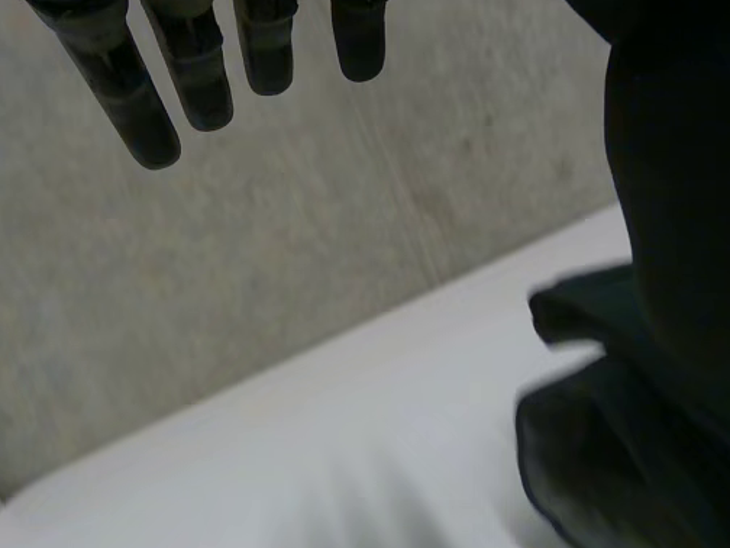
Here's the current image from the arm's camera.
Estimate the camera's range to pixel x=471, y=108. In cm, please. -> 69.9 cm
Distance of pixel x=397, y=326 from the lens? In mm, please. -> 667 mm
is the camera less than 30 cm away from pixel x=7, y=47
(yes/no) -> no
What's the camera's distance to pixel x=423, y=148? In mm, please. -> 693 mm
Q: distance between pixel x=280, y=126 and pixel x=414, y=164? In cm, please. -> 16.6 cm
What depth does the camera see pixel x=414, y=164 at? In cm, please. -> 69.4 cm
